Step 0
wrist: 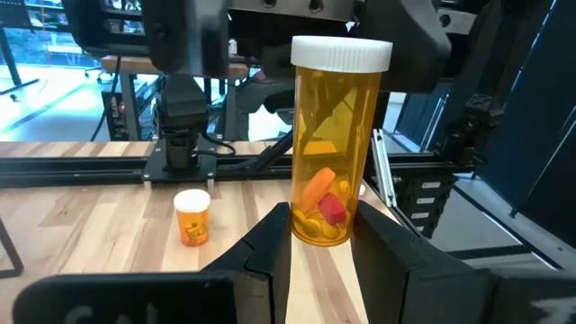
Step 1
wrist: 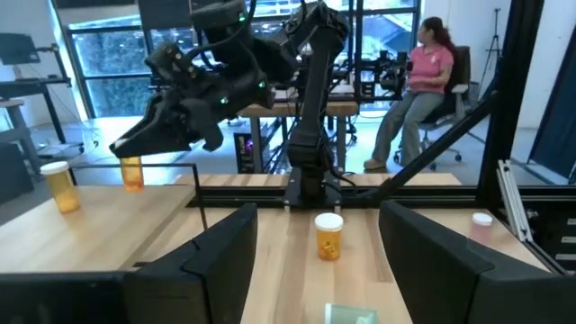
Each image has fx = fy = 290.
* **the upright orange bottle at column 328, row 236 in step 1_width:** 3.7cm
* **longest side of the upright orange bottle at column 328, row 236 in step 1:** 7.8cm
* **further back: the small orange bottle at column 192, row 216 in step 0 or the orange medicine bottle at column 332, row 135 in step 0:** the small orange bottle
